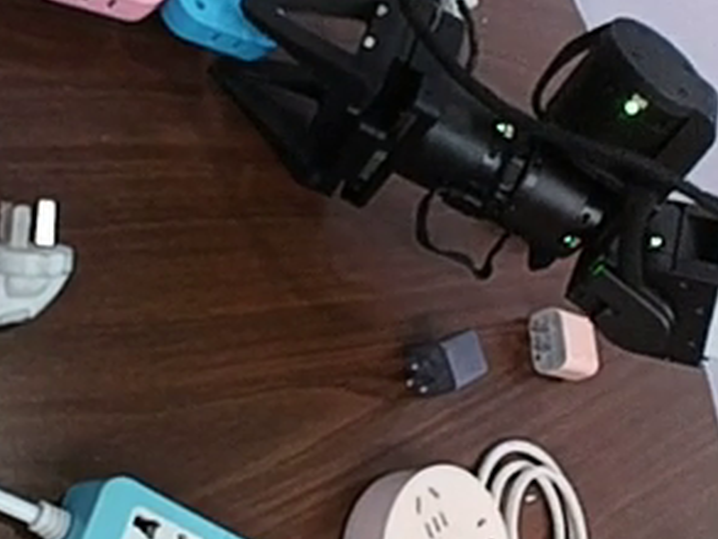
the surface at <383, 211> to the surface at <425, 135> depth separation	11.0 cm
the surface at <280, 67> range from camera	42.1 cm
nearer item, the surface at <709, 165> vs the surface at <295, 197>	the surface at <295, 197>
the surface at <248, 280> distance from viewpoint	39.0 cm
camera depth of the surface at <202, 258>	37.4 cm
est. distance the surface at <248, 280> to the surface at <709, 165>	60.7 cm
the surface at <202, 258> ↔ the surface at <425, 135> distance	11.6 cm
